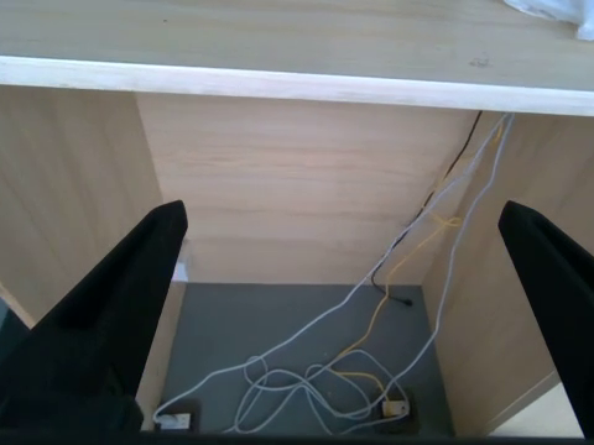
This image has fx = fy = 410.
(1) When you look at this photo, can you tell me which of the two, the point at [422, 399] or the point at [452, 29], is positioned farther away from the camera that took it?
Solution: the point at [422, 399]
(2) Does the point at [422, 246] lie farther from the camera than the point at [432, 40]? (yes/no)
Solution: yes
(3) How far does the point at [188, 334] lie from the point of view of this shot? No need to be exact.
Solution: about 115 cm
(4) Please report the distance between the lens and the point at [437, 386]. No need to be exact.
Solution: about 108 cm
(5) what depth is the point at [361, 415] at
No need to be exact.
Solution: about 103 cm
